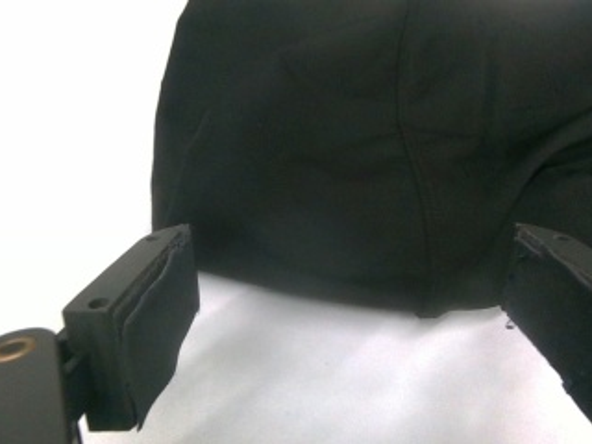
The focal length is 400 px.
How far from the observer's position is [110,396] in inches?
2.58

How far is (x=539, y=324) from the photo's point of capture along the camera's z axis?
81 mm

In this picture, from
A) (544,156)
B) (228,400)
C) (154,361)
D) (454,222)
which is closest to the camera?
(154,361)

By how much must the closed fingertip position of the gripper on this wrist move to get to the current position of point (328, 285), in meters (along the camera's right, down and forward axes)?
(-0.003, 0.012, 0.011)

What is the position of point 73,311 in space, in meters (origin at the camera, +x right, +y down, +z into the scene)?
(-0.034, 0.014, 0.063)

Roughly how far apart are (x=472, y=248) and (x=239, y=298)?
0.269ft

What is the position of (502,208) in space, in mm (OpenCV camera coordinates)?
(81, -5, 155)

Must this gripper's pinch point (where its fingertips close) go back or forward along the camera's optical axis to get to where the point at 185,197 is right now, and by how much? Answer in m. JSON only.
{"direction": "forward", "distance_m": 0.021}

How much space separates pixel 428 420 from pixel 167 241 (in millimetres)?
92

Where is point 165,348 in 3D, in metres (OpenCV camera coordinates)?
(-0.025, 0.025, 0.079)

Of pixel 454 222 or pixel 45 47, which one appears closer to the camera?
pixel 454 222

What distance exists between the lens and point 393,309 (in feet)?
0.402

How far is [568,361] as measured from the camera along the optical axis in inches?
2.87

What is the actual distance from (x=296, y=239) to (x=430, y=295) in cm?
4.5

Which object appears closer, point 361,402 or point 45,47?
point 361,402

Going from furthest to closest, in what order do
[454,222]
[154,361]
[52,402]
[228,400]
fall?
[454,222]
[228,400]
[154,361]
[52,402]

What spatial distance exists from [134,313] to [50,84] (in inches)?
5.85

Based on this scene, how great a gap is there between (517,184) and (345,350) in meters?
0.101

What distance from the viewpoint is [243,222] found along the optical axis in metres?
0.132

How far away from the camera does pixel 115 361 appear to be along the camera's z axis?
6.4cm

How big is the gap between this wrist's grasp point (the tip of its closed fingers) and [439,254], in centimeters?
4.0

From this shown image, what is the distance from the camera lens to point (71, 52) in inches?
7.16

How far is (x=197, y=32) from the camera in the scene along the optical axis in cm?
16.3

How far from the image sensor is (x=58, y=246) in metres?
0.136

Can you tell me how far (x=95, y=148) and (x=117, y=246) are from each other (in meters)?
0.045

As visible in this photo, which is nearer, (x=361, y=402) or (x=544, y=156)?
(x=361, y=402)

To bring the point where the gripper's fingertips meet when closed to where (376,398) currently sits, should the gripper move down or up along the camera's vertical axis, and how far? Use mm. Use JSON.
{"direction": "down", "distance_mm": 46}
